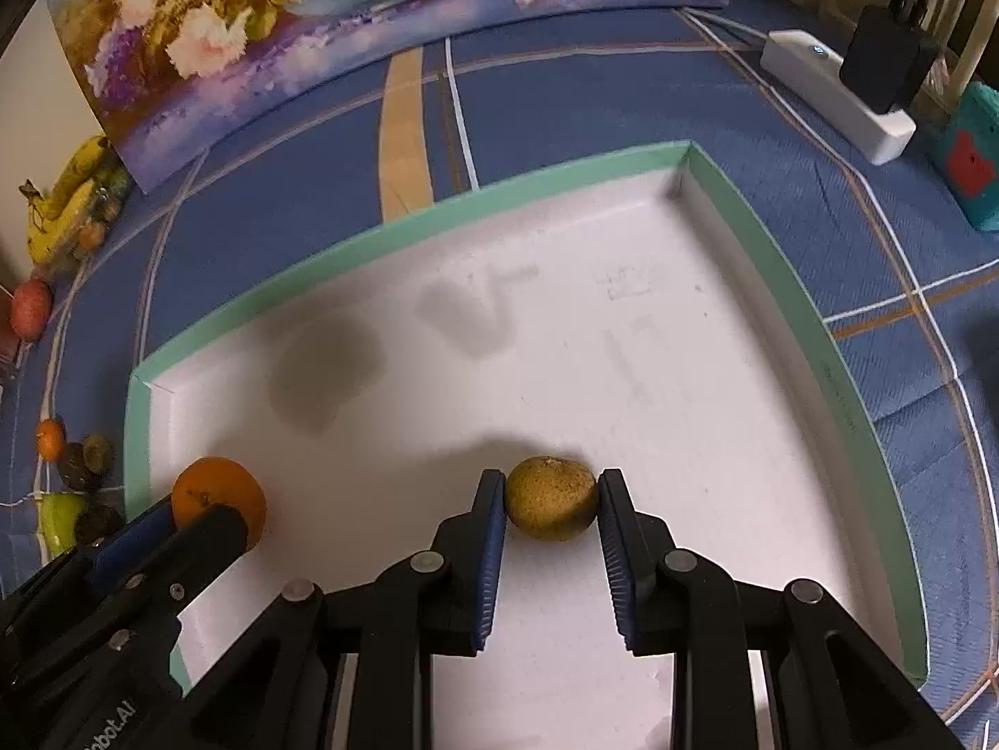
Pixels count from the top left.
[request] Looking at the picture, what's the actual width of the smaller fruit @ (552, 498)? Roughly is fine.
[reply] Around 1 in across.
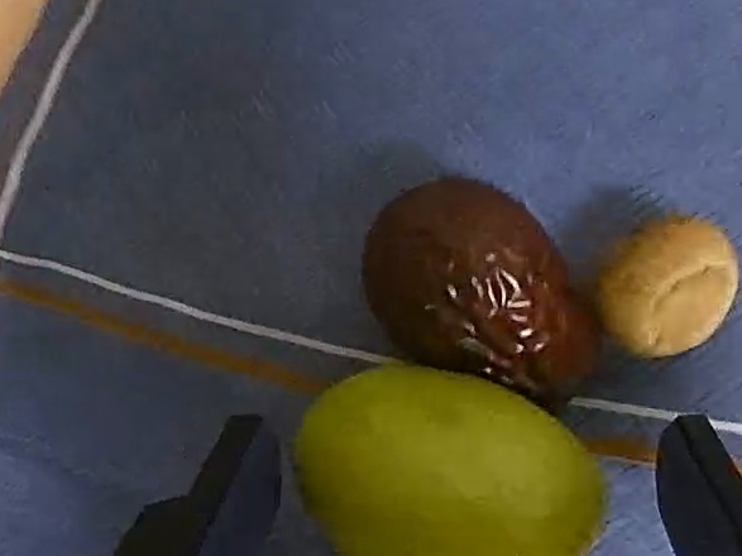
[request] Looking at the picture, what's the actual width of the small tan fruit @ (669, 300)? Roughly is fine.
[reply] Around 1 in across.
